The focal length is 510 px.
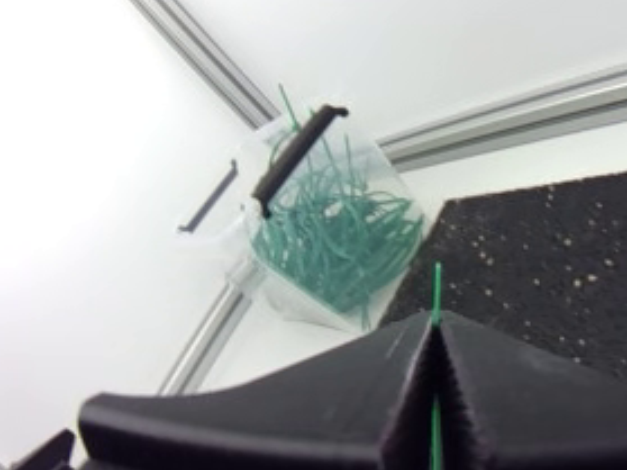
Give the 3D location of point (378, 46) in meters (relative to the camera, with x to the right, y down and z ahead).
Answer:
(0.071, -0.223, 0.573)

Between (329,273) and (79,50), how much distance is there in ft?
1.802

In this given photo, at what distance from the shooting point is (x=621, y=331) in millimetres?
259

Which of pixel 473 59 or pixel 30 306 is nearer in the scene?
pixel 473 59

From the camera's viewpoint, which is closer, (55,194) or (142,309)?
(55,194)

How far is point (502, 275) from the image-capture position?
1.236 ft

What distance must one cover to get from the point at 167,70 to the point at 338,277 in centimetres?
49.8

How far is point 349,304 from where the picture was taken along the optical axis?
0.469 m

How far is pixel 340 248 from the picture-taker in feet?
1.525

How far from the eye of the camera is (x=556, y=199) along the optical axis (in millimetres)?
383

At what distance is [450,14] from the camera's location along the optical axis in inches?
18.57

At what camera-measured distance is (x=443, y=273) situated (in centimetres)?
43.9

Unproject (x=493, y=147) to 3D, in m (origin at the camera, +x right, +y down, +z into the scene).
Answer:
(0.197, -0.097, 0.532)

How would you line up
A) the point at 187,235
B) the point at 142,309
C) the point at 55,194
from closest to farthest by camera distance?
the point at 187,235 → the point at 55,194 → the point at 142,309

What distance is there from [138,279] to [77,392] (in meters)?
0.198

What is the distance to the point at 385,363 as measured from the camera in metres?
0.071

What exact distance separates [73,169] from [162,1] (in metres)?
0.291

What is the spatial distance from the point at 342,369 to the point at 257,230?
0.332 m

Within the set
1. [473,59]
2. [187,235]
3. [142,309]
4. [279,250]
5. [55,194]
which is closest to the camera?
[279,250]

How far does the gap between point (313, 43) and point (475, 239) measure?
0.361 m

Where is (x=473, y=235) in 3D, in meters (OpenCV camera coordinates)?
(0.142, 0.001, 0.442)

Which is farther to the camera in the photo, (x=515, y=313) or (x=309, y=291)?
(x=309, y=291)

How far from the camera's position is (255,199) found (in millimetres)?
395
